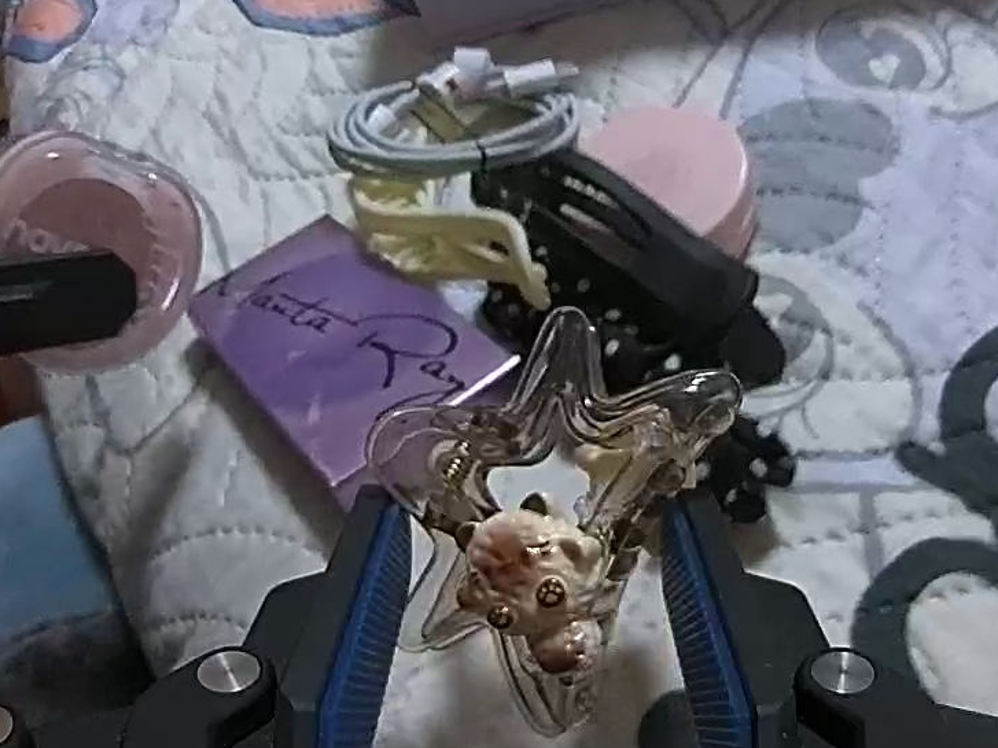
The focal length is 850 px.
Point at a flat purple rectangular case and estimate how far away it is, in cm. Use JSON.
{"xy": [356, 360], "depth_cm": 18.5}
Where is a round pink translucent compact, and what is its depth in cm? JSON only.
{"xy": [106, 207], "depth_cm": 16.4}
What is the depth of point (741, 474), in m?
0.156
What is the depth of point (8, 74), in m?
0.402
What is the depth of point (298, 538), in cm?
17.6
